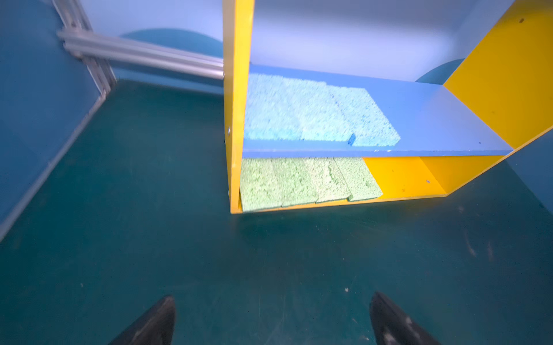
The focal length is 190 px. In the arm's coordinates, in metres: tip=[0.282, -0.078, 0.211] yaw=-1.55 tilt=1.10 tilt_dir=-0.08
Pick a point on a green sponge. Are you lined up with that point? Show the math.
Green sponge: at (363, 187)
Where the gripper would land if lowered straight down: (243, 321)
Error right in the picture ≈ 0.212 m
Error up in the picture ≈ 0.200 m
Picture right, in the arm's axes = (cos(yaw), sin(yaw)) = (cos(-1.55), sin(-1.55)) = (0.021, -1.000)
Picture up, in the arm's axes = (-sin(yaw), cos(yaw)) = (1.000, 0.021)
Move = error right × picture right + error up × picture up = 0.212 × (0.021, -1.000) + 0.200 × (1.000, 0.021) = (0.204, -0.208) m
Goal = tip + move = (0.282, -0.078) + (0.204, -0.208) = (0.486, -0.286) m
Length of the move = √(0.204² + (-0.208)²) = 0.291 m
Lined up (within 0.02 m)? 0.291 ≥ 0.02, so no
